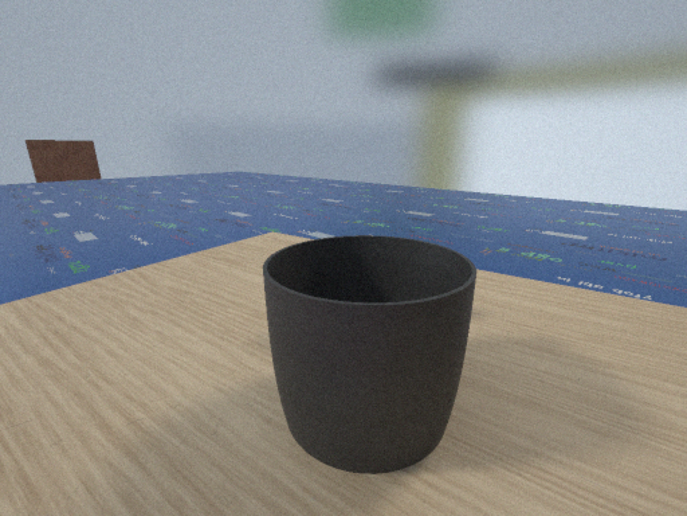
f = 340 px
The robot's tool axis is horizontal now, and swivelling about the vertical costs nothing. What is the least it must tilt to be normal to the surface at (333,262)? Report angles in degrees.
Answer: 1
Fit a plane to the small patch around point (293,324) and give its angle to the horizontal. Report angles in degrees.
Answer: 89
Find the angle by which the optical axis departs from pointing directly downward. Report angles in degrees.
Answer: 72
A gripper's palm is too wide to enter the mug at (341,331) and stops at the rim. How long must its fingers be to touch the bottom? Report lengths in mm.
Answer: 63
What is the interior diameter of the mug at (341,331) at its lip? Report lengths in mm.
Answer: 81
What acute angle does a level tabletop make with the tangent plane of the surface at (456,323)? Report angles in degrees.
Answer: 89
